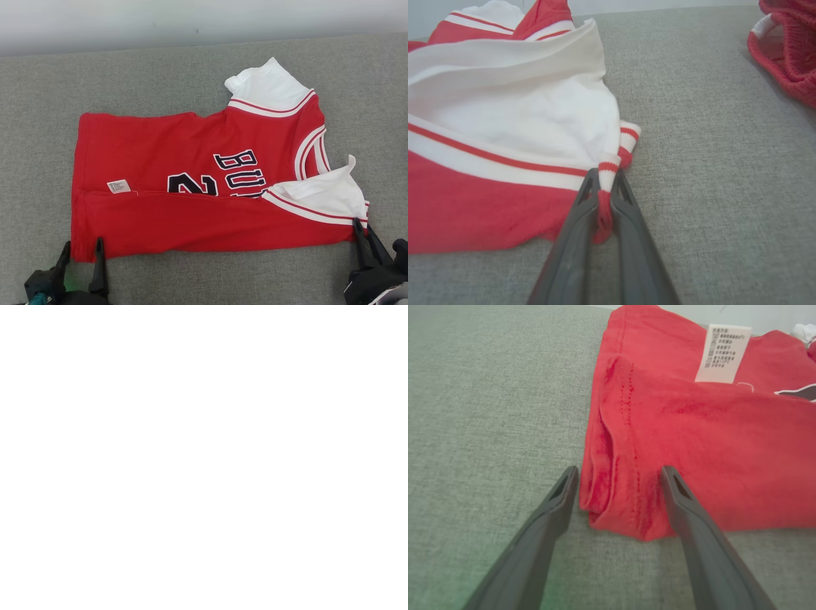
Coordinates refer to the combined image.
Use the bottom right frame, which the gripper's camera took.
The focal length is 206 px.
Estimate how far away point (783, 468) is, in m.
0.112
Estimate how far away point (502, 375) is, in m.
0.138
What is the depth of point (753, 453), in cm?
11.7
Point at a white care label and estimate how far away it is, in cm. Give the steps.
Pixel: (722, 354)
Edges: (717, 381), (730, 325)
Apparent size = √((730 − 717)² + (381 − 325)²) = 57 px
Real size ≈ 3.5 cm
Depth = focal length × real size / apparent size = 206 × 3.5 / 57 = 12.6 cm
